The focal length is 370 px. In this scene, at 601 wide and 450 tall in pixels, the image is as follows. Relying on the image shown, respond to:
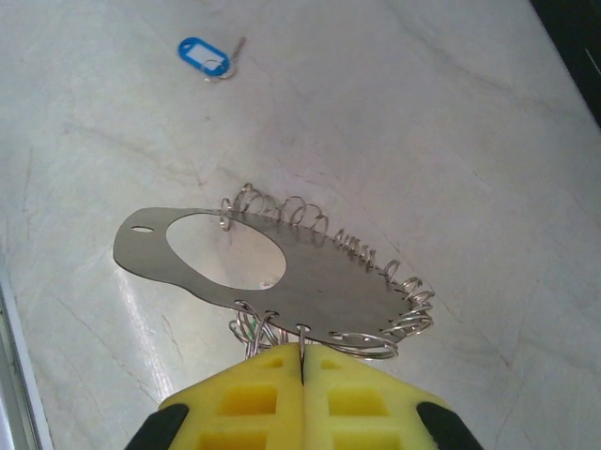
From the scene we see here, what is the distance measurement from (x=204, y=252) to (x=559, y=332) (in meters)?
0.237

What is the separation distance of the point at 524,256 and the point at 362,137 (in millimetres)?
138

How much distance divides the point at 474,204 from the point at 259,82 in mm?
186

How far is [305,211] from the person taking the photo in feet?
0.857

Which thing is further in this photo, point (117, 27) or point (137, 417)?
point (117, 27)

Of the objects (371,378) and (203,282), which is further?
(203,282)

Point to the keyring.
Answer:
(329,282)

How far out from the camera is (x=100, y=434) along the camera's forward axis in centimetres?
22.9

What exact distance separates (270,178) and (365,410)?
0.695 feet

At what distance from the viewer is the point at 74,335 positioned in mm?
246

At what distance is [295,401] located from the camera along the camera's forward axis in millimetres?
64

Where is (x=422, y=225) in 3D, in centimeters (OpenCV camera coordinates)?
(8.7, -0.1, 25.4)

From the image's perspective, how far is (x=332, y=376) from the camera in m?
0.073

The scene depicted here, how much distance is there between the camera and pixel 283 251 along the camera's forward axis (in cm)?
25.4

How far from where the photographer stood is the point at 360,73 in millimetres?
288

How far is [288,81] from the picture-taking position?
0.290m

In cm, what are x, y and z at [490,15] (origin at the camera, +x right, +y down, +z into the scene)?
(15.8, -17.2, 29.7)

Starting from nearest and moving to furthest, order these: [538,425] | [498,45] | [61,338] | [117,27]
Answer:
[538,425], [61,338], [498,45], [117,27]
